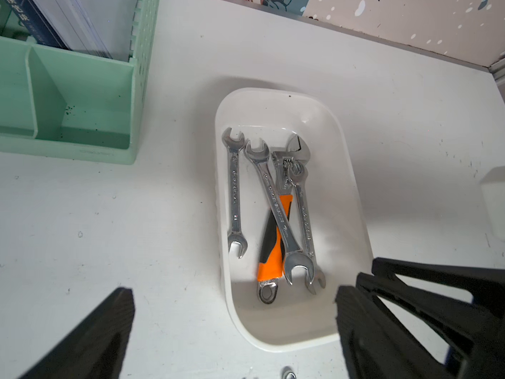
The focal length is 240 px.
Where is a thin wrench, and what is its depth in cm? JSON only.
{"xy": [234, 145], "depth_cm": 32.9}
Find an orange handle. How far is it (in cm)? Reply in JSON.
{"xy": [270, 270], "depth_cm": 27.7}
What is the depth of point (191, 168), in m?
0.30
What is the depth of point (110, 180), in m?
0.27
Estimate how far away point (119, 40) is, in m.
0.30
